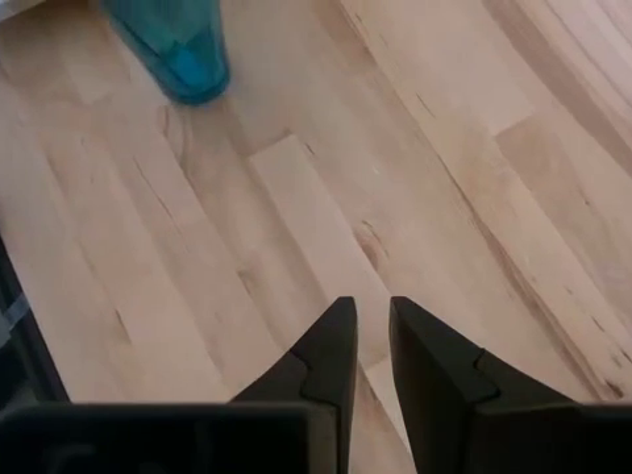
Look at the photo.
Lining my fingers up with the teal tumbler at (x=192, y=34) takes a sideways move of 11.2 cm left.
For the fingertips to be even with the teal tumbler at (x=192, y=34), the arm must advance 23.2 cm.
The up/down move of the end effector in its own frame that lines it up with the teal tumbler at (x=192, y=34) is 8.5 cm up.
